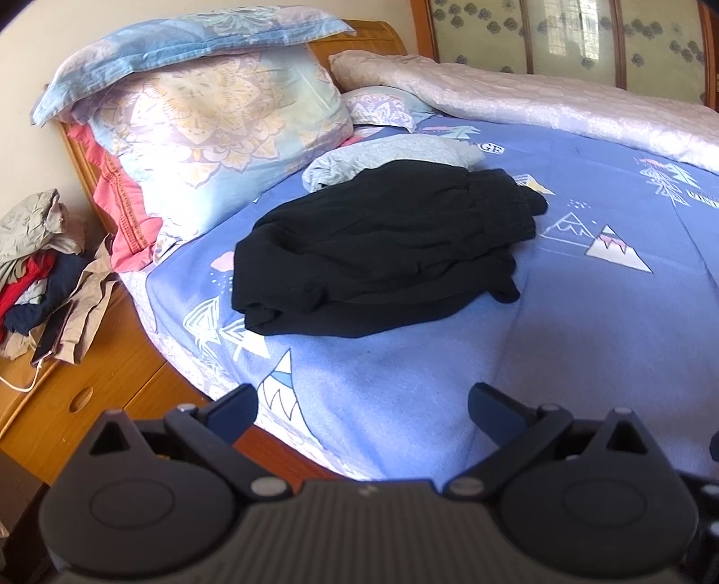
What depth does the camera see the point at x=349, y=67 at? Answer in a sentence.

The camera sees the point at x=349, y=67 at a depth of 101.3 centimetres.

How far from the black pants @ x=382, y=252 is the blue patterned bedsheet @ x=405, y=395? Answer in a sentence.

A string stretched from the blue patterned bedsheet @ x=405, y=395 to the black pants @ x=382, y=252 would measure 11.7 centimetres.

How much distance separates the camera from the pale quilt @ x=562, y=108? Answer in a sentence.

The z-distance from the camera to the pale quilt @ x=562, y=108 is 73.1 centimetres.

